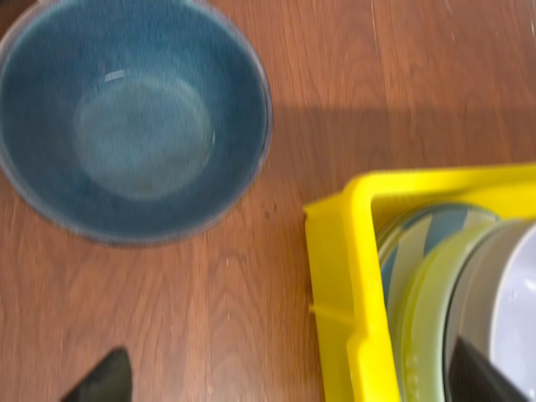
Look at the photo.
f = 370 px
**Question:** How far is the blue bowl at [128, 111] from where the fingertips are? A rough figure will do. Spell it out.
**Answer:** twenty-one centimetres

